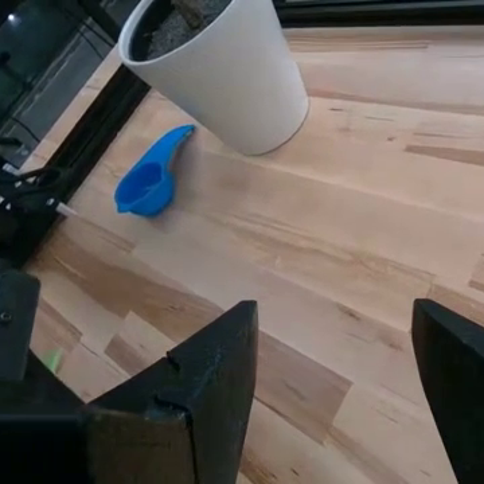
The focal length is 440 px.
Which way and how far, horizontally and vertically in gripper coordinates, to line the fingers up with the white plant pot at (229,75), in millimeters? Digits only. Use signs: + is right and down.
(-65, -59)

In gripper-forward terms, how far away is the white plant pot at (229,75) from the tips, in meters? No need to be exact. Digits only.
0.27

